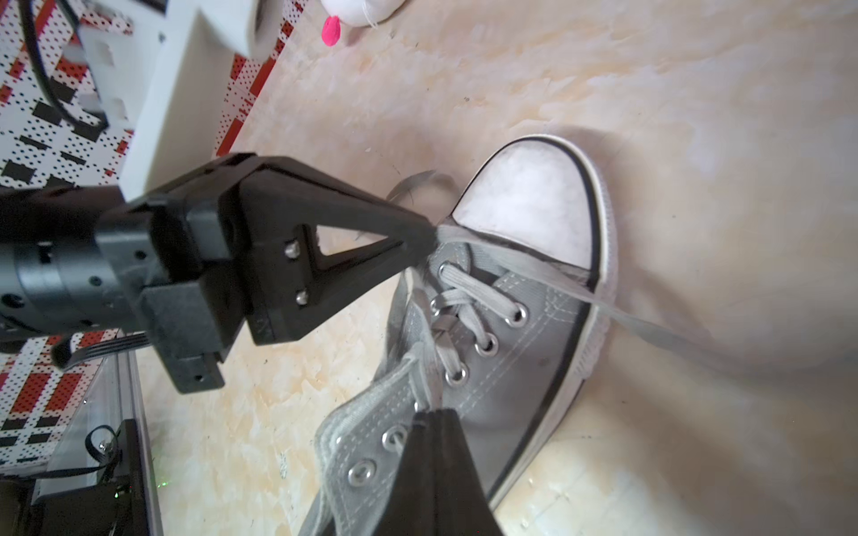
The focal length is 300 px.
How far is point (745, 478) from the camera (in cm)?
10.4
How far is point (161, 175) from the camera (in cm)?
10.4
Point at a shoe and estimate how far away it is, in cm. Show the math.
Position in the image: (502, 311)
Edges: (319, 491), (613, 222)
Span in the image = sqrt((613 - 319)**2 + (491 - 222)**2) = 398 px
Physical span ~ 15.2 cm
Distance = focal length * physical span / span in the image = 300 * 15.2 / 398 = 11.5 cm
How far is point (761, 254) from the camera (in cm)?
11.6
